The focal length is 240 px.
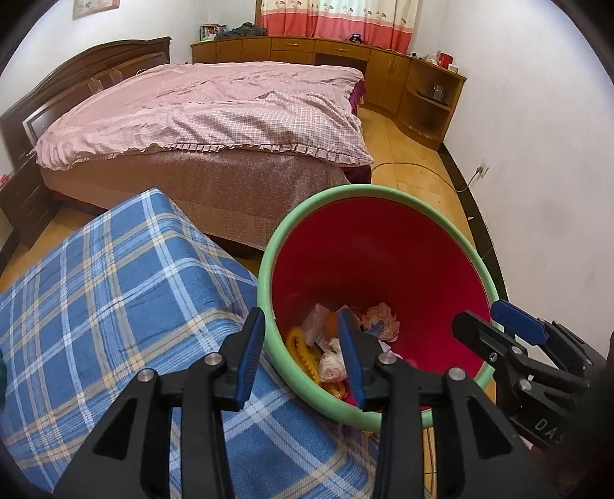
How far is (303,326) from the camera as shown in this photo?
0.37 metres

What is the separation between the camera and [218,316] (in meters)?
0.18

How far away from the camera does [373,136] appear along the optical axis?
1779 mm

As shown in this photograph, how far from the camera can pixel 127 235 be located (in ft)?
0.74

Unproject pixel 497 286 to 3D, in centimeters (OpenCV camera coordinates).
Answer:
(91.6, 15.2, 83.7)

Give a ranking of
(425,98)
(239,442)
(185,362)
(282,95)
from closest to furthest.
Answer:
(239,442) < (185,362) < (282,95) < (425,98)

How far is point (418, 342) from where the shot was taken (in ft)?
1.06

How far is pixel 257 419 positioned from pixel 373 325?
28.4 centimetres

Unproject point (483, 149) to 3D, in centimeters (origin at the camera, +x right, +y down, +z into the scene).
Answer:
(114.2, -67.0, 107.0)

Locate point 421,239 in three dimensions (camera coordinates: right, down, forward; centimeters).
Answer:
(14.9, -1.8, 27.4)

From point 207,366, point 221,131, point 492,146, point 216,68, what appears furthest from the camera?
point 216,68

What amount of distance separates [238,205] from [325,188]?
9.84 inches

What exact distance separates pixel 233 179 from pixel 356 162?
321 mm

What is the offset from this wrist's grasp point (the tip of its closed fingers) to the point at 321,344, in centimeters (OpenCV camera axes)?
(2.8, 11.1, 23.1)

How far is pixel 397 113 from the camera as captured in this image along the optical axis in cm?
196.5

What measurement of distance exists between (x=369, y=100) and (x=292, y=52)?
1.07 m

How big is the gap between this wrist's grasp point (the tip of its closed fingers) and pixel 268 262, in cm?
7.6

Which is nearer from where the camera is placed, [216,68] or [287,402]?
[287,402]

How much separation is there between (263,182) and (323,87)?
23.56 inches

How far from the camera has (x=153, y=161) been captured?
0.58 m

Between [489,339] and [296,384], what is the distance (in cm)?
12.4

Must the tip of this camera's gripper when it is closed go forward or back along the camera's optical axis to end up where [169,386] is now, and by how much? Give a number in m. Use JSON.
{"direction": "back", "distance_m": 0.066}

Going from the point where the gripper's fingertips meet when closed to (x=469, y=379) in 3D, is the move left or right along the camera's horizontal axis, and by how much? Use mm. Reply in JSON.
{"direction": "right", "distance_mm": 59}

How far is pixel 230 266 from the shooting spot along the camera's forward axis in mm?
291

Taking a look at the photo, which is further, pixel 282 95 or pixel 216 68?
pixel 216 68

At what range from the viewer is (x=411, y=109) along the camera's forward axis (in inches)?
72.55

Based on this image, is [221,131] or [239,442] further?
[221,131]
